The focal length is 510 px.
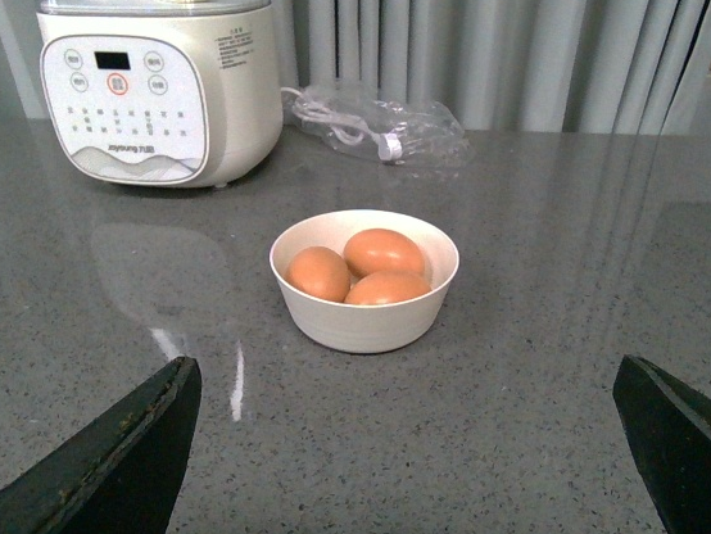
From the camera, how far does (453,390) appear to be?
0.952 ft

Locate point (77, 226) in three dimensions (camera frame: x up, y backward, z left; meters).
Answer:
(0.037, -0.459, 0.251)

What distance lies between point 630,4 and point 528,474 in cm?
62.5

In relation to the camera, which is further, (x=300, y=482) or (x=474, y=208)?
(x=474, y=208)

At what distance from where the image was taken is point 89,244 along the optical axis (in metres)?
0.43

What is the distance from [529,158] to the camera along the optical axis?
61.8 cm

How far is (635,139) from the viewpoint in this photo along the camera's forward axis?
2.227 ft

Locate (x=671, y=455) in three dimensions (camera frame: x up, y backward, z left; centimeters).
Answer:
(-3.1, -8.4, -5.2)

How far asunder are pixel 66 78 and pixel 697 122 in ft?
2.62

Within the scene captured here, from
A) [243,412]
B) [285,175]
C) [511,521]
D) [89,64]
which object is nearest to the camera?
[511,521]

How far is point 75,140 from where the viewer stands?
1.546ft

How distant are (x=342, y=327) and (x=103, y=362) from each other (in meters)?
0.15

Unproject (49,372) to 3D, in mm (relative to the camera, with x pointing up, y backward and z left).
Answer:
(-62, -300, 180)

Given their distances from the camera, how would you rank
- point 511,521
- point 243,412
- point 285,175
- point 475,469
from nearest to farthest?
point 511,521, point 475,469, point 243,412, point 285,175

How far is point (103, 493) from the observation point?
7.1 centimetres

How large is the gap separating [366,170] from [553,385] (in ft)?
1.16

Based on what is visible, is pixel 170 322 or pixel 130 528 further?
pixel 170 322

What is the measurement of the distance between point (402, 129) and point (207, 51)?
244 mm

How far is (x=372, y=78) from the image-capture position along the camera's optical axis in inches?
27.26

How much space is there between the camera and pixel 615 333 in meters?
0.33

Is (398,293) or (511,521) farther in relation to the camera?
(398,293)

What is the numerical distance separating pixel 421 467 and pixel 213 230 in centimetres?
29.0

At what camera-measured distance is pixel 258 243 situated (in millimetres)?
433
